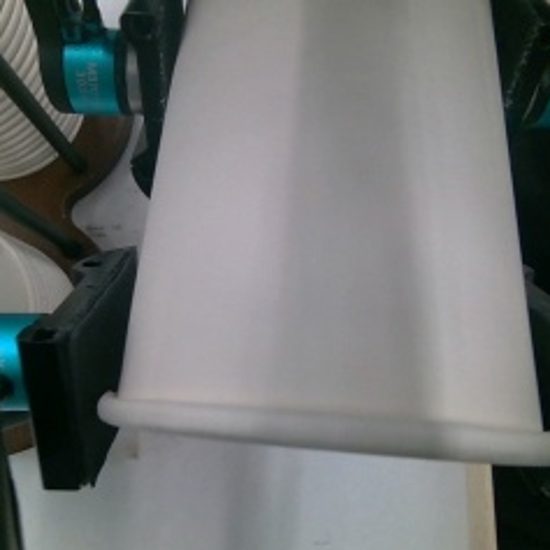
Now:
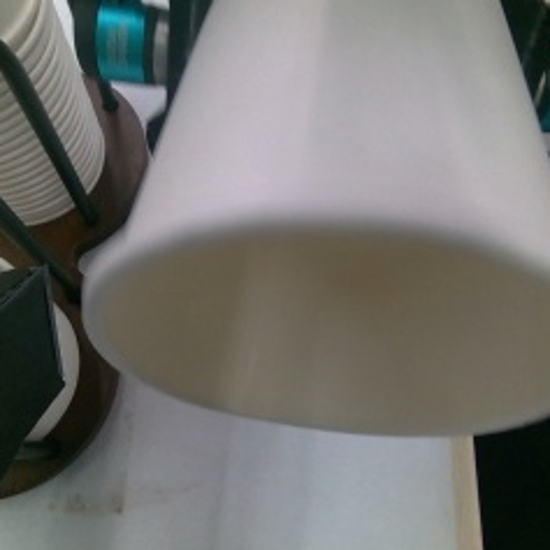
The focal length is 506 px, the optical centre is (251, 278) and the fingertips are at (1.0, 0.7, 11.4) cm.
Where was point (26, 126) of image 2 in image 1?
out of view
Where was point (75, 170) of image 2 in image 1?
[52, 120]
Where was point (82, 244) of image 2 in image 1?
[73, 193]
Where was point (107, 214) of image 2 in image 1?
[95, 159]
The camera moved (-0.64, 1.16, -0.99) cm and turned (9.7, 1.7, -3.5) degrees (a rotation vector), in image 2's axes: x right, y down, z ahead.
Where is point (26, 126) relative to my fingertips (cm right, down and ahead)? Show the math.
Match in image 1: out of view, so can't triangulate
Estimated depth ≈ 17.7 cm
Right of the camera = (x − centre x) × depth ÷ focal length = (26 − 251) × 17.7 ÷ 506 = -7.9 cm
Down from the camera = (y − centre y) × depth ÷ focal length = (126 − 278) × 17.7 ÷ 506 = -5.3 cm
Offset = (right, down, depth) − fingertips = (-7.9, -5.3, 17.7) − (1.0, 0.7, 11.4) = (-8.9, -6.0, 6.3) cm
If I closed now, would that point be between the fingertips? no
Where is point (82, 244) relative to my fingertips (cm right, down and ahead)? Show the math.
Match in image 1: (73, 193)
Lens distortion: small
Corrected for the turn = (73, 193) rotated by (-9.7, -1.7, 3.5) degrees = (62, 268)
Shift in y = 268 − 244 = 24 px
Pixels from centre = 268 − 278 = -10 px
Depth = (focal length × move down − pixels from centre × move ahead) ÷ shift = (506 × 1.16 − (-10) × (-0.99)) ÷ 24 = (586.96 − 9.9) ÷ 24 = 577.06 ÷ 24 = 24.0 cm
Right of the camera = (x − centre x) × depth ÷ focal length = (82 − 251) × 24.0 ÷ 506 = -8.0 cm
Down from the camera = (y − centre y) × depth ÷ focal length = (244 − 278) × 24.0 ÷ 506 = -1.6 cm
Offset = (right, down, depth) − fingertips = (-8.0, -1.6, 24.0) − (1.0, 0.7, 11.4) = (-9.0, -2.3, 12.6) cm
If I closed now, would that point be between the fingertips? no
